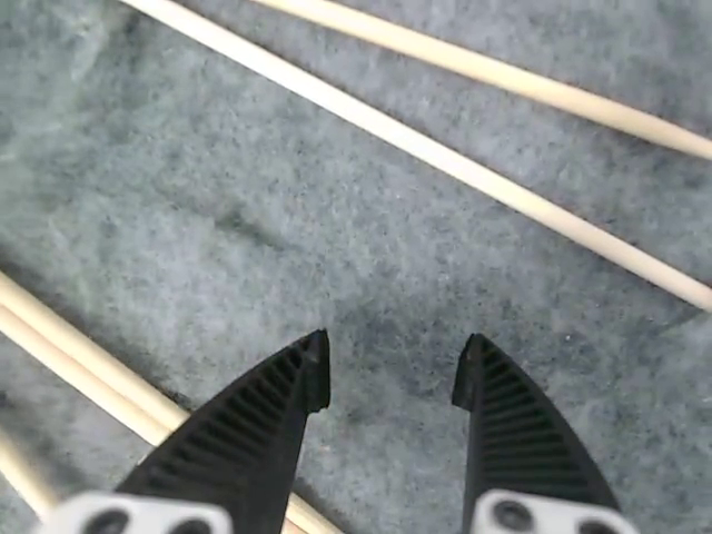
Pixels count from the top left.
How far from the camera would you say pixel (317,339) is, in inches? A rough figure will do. 5
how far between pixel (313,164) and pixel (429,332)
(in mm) 55
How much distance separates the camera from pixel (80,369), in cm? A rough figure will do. 13
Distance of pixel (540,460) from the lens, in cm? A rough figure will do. 9
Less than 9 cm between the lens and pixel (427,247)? no
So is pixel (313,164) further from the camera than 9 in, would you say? no
